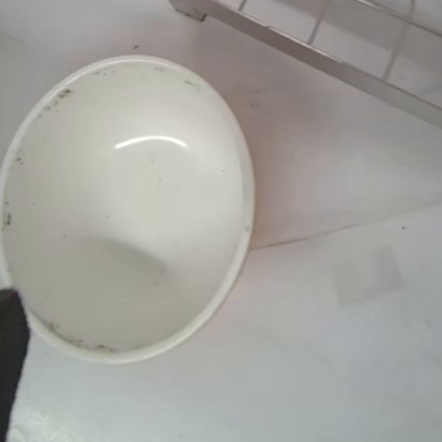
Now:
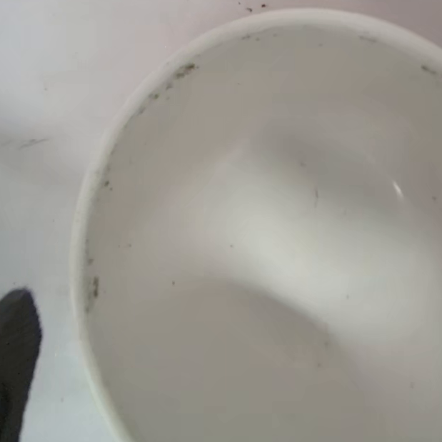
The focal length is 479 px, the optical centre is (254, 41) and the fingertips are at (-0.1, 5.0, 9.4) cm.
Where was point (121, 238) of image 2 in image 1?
[30, 198]
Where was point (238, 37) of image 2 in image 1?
[92, 72]
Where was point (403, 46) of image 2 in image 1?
[178, 72]
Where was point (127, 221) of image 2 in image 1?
[33, 188]
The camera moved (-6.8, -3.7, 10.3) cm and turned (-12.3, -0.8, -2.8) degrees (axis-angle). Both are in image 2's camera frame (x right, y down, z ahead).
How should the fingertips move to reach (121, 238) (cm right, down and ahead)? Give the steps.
Same point in image 1: (30, 198)
Lens distortion: small
Corrected for the turn = (30, 198) rotated by (12.3, 0.8, 2.8) degrees = (43, 79)
Disparity in y = 79 - 238 = -159 px
Pixels from centre = 79 - 41 = 38 px
Depth = (focal length × move down - pixels from centre × move ahead) / disparity = (479 × (-3.7) - 38 × 10.3) / (-159) = (-1772.3 - 391.4) / (-159) = -2163.7 / (-159) = 13.6 cm
Right of the camera ≈ -3.8 cm
Down from the camera ≈ 5.2 cm
Offset = (right, down, depth) - fingertips = (-3.8, 5.2, 13.6) - (-0.1, 5.0, 9.4) = (-3.7, 0.2, 4.2) cm
If I closed now, would that point be between the fingertips? no
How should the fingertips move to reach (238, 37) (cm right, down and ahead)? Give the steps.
Same point in image 1: (92, 72)
Lens distortion: small
Corrected for the turn = (92, 72) rotated by (12.3, 0.8, 2.8) degrees = (99, -39)
Disparity in x = 99 - 238 = -139 px
Pixels from centre = 99 - 254 = -155 px
Depth = (focal length × move right - pixels from centre × move ahead) / disparity = (479 × (-6.8) - (-155) × 10.3) / (-139) = (-3257.2 - (-1596.5)) / (-139) = -1660.7 / (-139) = 11.9 cm
Right of the camera = (x - centre x) × depth / focal length = (238 - 254) × 11.9 / 479 = -0.4 cm
Down from the camera = (y - centre y) × depth / focal length = (37 - 41) × 11.9 / 479 = -0.1 cm
Offset = (right, down, depth) - fingertips = (-0.4, -0.1, 11.9) - (-0.1, 5.0, 9.4) = (-0.3, -5.1, 2.5) cm
If I closed now, would that point be between the fingertips? no
